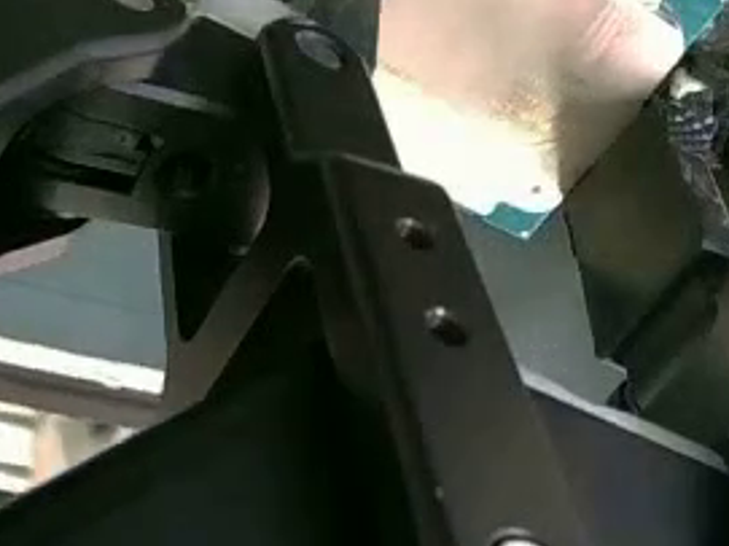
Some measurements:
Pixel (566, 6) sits 14 cm from the camera.
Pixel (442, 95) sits 15 cm from the camera.
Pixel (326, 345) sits 8 cm from the camera.
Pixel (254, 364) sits 10 cm from the camera.
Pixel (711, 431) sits 10 cm from the camera.
